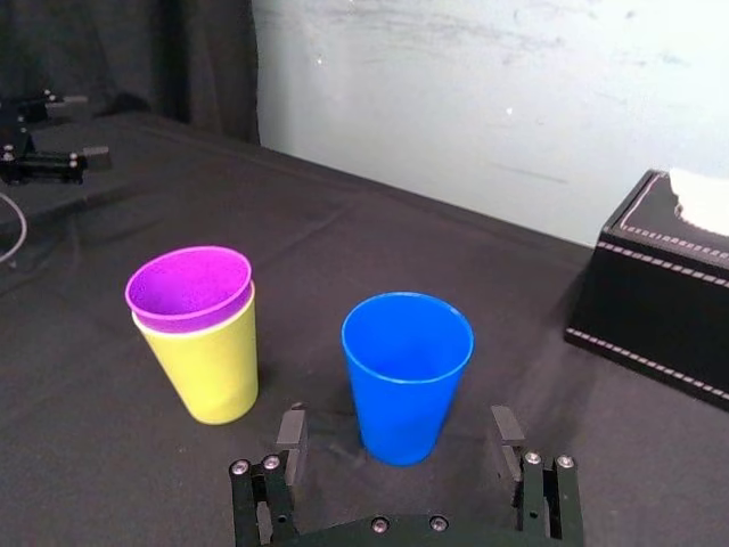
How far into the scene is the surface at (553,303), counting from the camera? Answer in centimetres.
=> The depth is 36.9 centimetres.
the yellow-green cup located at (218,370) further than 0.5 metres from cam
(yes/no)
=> No
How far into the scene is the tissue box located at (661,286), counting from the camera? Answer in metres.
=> The tissue box located at (661,286) sits about 0.269 metres away.
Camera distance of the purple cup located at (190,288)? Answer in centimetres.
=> About 26.6 centimetres from the camera.
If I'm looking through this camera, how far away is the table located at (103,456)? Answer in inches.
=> Roughly 10.0 inches.
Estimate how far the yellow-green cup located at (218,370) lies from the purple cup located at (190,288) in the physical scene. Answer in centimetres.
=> Around 5.6 centimetres.
